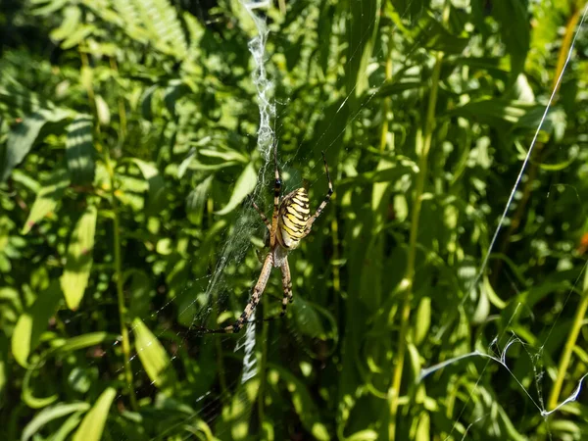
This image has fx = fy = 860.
In this image, the depth of the green stem at pixel (120,283) is roughly 43 centimetres.
The camera depth at the green leaf at pixel (79,258) is 41 centimetres.
